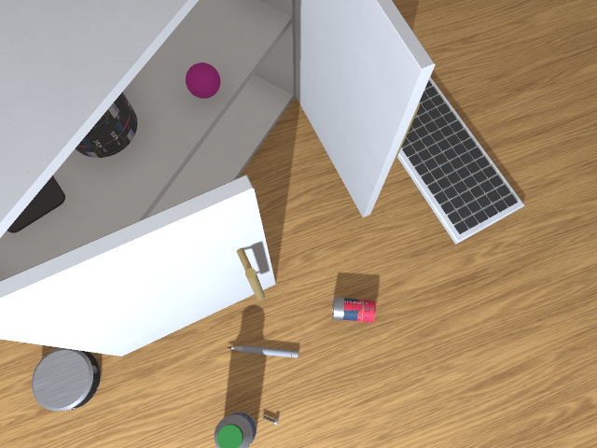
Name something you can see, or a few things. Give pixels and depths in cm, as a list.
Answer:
- can [65, 379]: 67.1 cm
- keyboard [454, 169]: 79.3 cm

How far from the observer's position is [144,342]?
2.270 ft

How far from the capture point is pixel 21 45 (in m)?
0.42

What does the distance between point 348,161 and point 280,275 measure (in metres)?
0.20

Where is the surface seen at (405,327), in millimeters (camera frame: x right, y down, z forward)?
(161, 155, 728)

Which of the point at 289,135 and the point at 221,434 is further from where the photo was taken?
the point at 289,135

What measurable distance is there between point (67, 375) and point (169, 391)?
14.0 centimetres

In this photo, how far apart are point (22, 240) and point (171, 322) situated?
210mm

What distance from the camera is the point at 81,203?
574mm

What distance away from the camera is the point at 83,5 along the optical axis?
1.412 feet

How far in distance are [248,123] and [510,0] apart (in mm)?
556

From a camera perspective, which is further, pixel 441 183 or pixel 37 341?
pixel 441 183

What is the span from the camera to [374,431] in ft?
2.24

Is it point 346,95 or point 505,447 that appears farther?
point 505,447

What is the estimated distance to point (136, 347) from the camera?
2.306ft

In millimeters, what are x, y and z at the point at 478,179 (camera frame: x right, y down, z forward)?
(291, -72, 784)

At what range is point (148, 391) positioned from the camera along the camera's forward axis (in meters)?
0.70

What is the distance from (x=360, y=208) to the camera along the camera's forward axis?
76.8 centimetres
